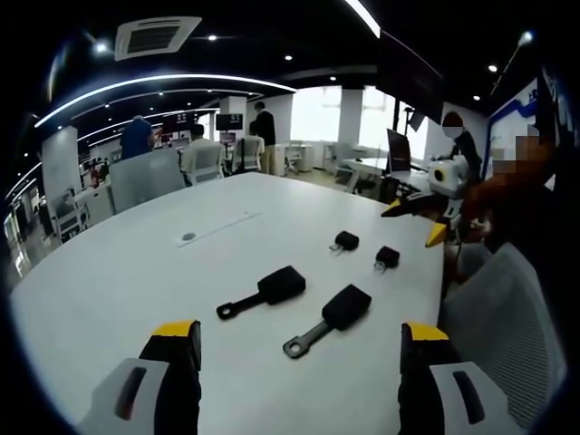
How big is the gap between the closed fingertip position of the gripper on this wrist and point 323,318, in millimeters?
173

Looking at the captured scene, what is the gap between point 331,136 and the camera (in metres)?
4.189

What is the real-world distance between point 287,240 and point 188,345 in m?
0.409

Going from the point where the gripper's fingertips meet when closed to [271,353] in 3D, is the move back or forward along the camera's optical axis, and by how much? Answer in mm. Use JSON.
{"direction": "forward", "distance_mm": 103}

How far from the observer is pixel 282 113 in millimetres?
4866

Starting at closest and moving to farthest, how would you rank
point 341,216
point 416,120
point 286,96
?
1. point 341,216
2. point 416,120
3. point 286,96

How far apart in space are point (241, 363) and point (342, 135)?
461.9 centimetres

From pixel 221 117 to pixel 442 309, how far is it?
13.055 ft

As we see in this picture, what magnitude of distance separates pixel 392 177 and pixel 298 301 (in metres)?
0.753

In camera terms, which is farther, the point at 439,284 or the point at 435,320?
the point at 439,284

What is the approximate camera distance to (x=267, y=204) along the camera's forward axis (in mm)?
684

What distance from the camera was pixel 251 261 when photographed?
15.52 inches

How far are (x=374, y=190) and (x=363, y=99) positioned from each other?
107.48 inches

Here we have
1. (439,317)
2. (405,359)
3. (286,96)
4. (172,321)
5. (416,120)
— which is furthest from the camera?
(286,96)

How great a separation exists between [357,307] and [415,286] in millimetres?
168

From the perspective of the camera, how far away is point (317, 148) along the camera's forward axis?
4.371 metres

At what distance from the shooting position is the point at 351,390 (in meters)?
0.170

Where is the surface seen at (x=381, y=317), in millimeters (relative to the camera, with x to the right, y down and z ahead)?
(135, 143, 272)

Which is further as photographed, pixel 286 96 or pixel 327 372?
pixel 286 96

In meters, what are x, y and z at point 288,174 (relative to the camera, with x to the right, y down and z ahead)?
(-0.224, -1.242, 4.069)

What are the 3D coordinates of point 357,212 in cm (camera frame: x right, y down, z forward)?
(20.6, -6.5, 65.0)

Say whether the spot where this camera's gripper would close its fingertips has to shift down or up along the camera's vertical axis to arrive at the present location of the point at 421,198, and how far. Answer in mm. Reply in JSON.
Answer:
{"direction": "up", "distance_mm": 122}

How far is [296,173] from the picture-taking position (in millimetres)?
4158

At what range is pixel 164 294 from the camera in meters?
0.284

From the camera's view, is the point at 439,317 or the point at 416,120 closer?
the point at 439,317

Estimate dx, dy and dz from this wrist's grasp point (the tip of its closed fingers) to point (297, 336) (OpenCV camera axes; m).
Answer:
(-0.005, 0.090, 0.126)

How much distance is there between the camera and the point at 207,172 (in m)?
2.301
